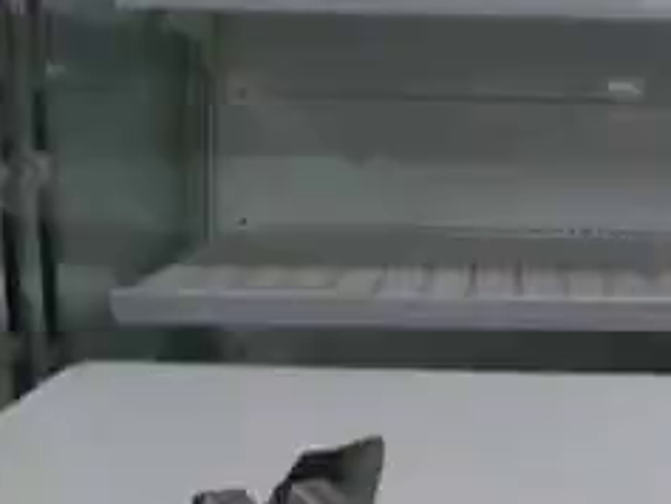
Q1. Depth difference? pixel (324,346) vs. pixel (176,394). [m]
A1. 0.85 m.

Q2. Depth difference? pixel (545,49) vs. pixel (556,276). [m]
A2. 0.19 m.

Q3. Depth difference? pixel (635,55) vs. pixel (83,12). [m]
A3. 0.25 m.

Q4. From the camera, how far is pixel (457,253)? [m]
A4. 1.32 m.

Q5. Tell me how far it is between pixel (545,49) and pixel (324,346). [m]
A5. 0.57 m.

